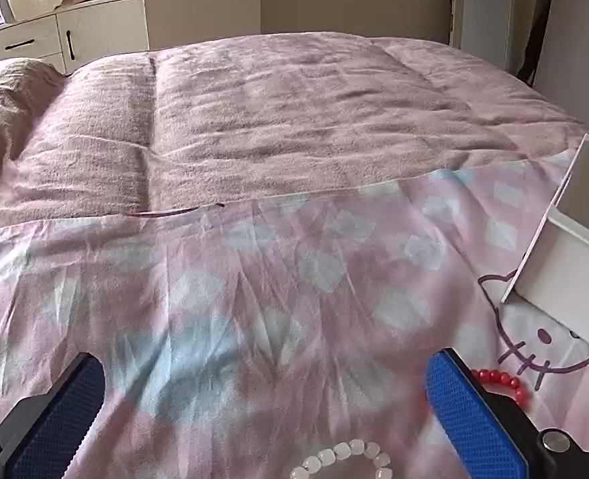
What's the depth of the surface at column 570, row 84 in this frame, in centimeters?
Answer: Its depth is about 151.2 centimeters.
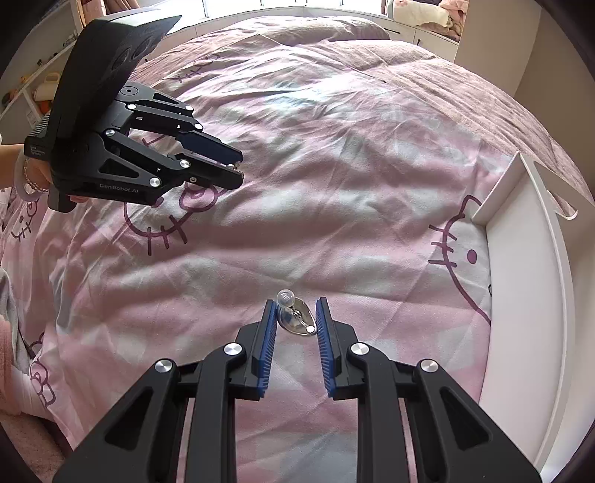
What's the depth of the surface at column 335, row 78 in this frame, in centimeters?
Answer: Its depth is about 28.8 centimeters.
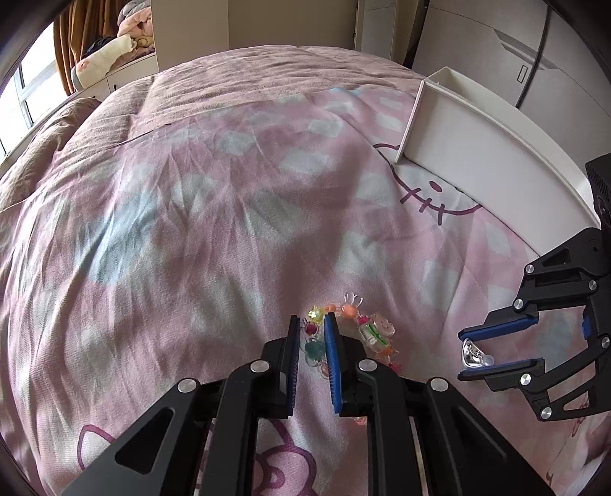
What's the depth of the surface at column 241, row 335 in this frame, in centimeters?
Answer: Its depth is about 12.2 centimeters.
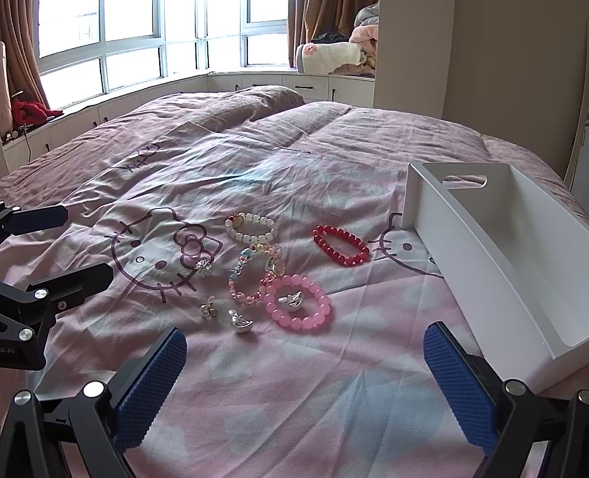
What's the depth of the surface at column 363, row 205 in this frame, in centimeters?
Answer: Its depth is about 43.2 centimeters.
